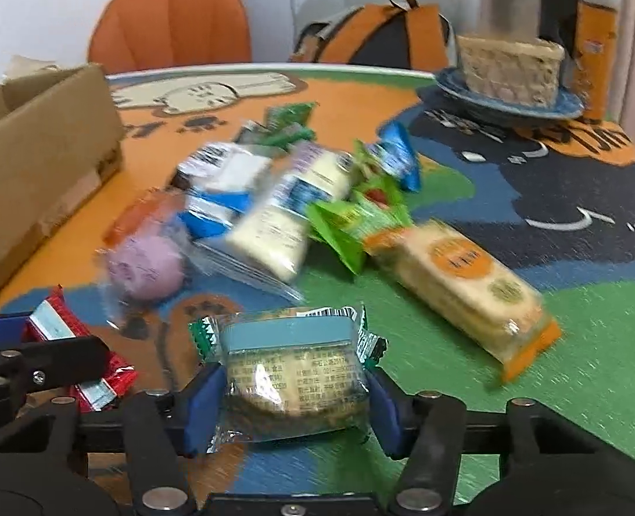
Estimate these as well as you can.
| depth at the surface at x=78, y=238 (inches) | 11 |
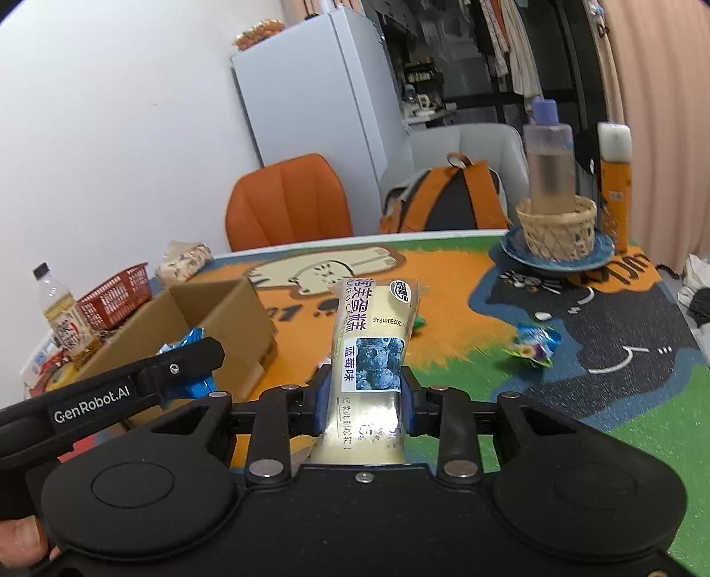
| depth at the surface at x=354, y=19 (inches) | 37 |
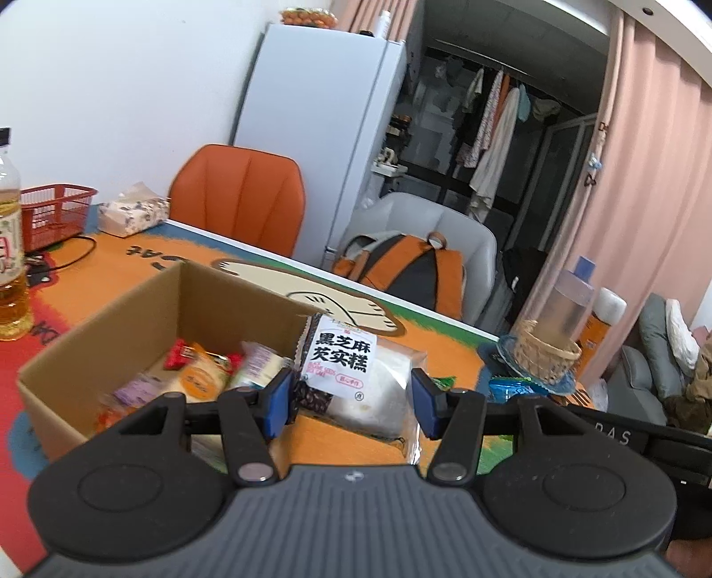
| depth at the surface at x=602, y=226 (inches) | 53 |
